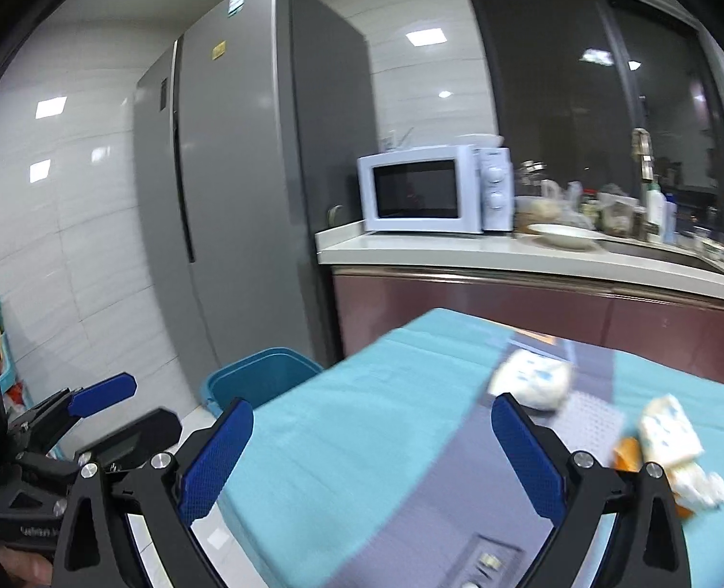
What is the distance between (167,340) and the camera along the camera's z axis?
4.245 ft

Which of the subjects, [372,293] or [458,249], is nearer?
[458,249]

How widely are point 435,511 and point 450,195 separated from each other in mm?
748

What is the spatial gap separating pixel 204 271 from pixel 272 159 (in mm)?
497

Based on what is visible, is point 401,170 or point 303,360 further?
point 401,170

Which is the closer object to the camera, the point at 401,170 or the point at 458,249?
the point at 458,249

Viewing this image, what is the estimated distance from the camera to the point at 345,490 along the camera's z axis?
0.203 metres

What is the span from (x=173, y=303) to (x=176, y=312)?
0.044m

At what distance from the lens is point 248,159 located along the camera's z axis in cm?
70.2

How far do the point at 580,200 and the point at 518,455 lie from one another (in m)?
1.237

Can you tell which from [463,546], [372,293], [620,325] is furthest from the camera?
[372,293]

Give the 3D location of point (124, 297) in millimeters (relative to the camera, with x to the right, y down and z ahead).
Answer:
(-1125, -13, 1060)

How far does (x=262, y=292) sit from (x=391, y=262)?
0.395 metres

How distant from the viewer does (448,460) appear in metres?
0.219

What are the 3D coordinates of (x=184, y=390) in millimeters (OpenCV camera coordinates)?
(-1015, 523, 1387)

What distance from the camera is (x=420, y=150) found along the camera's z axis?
0.748 meters

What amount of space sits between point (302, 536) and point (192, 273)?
1047 millimetres

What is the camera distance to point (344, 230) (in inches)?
34.72

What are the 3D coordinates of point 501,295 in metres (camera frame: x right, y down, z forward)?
(0.309, -0.001, 0.602)

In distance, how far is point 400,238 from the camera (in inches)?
32.12

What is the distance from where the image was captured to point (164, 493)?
47 millimetres

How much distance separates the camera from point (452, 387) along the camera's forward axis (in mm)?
315

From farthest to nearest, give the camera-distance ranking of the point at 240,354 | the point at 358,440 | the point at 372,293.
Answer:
the point at 240,354 > the point at 372,293 > the point at 358,440
